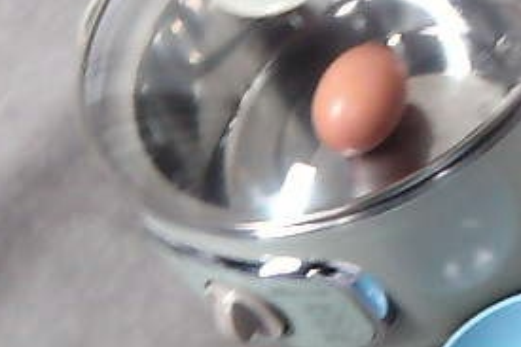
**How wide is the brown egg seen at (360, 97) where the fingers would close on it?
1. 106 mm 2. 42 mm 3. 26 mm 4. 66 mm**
2. 42 mm

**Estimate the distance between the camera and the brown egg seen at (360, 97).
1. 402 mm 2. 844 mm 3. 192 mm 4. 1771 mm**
1. 402 mm

